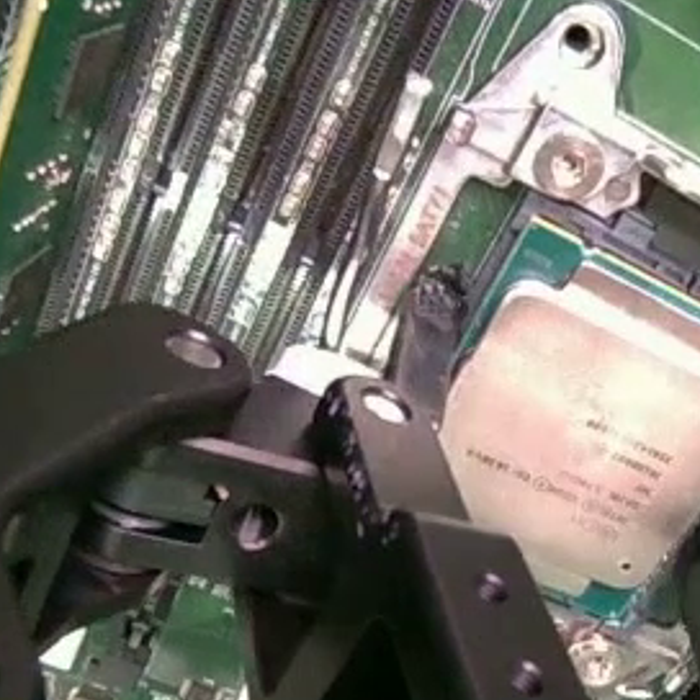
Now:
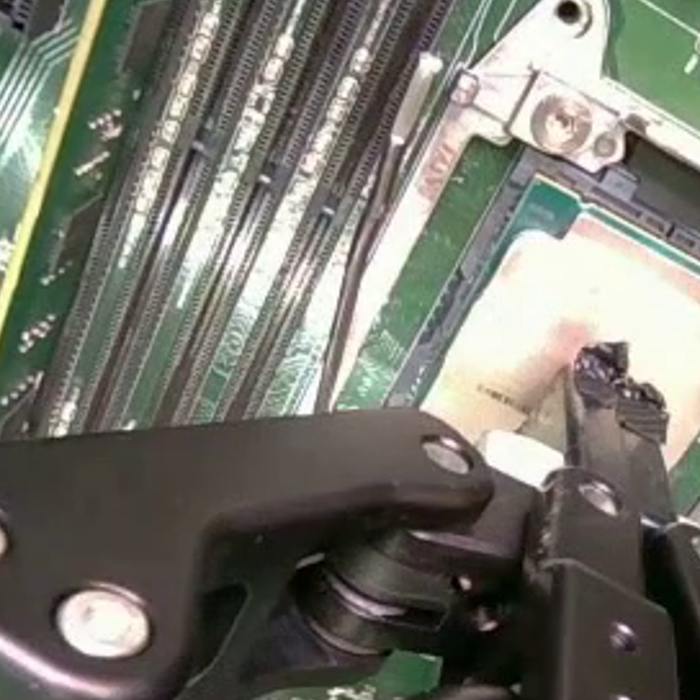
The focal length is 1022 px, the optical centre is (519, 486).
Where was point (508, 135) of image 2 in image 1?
[508, 176]
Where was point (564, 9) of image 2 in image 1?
[573, 35]
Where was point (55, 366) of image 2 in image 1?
hidden
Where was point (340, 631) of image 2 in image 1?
moved
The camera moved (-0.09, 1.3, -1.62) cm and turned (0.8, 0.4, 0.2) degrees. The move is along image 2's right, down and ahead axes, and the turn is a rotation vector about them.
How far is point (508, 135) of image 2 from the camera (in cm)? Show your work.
Same point in image 1: (508, 176)
Lens distortion: small
Corrected for the turn = (508, 176) rotated by (-0.8, -0.4, -0.2) degrees = (500, 192)
Parallax in y = 192 − 135 = 57 px
Pixels from centre = 192 − 486 = -294 px
Depth = (focal length × move down − pixels from centre × move ahead) ÷ parallax = (1022 × 1.3 − (-294) × (-1.62)) ÷ 57 = (1328.6 − 476.28) ÷ 57 = 852.32 ÷ 57 = 15.0 cm
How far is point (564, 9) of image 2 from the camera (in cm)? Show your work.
Same point in image 1: (573, 35)
Lens distortion: small
Corrected for the turn = (573, 35) rotated by (-0.8, -0.4, -0.2) degrees = (564, 52)
Parallax in y = 52 − 9 = 43 px
Pixels from centre = 52 − 486 = -434 px
Depth = (focal length × move down − pixels from centre × move ahead) ÷ parallax = (1022 × 1.3 − (-434) × (-1.62)) ÷ 43 = (1328.6 − 703.08) ÷ 43 = 625.52 ÷ 43 = 14.5 cm
